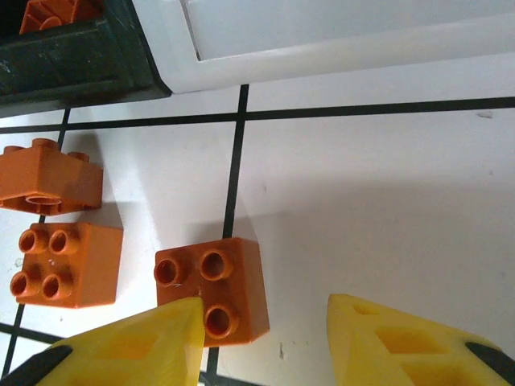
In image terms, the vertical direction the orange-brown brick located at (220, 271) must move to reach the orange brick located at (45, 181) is up.
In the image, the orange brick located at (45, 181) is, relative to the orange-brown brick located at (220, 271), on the left.
